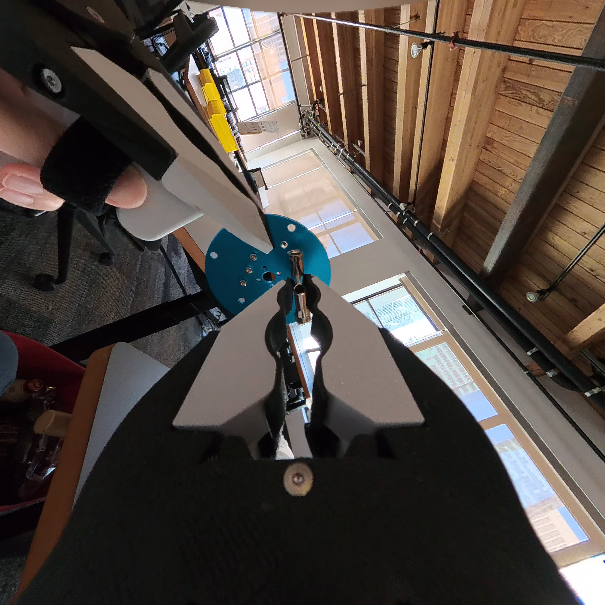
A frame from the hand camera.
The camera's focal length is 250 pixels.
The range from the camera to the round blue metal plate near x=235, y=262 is 15.6 centimetres.
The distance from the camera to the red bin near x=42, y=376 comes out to 74.2 centimetres.
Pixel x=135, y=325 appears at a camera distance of 86.3 centimetres.
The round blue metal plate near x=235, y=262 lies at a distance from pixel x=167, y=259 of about 218.8 centimetres.
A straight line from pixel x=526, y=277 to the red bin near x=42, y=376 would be 411.4 centimetres long.
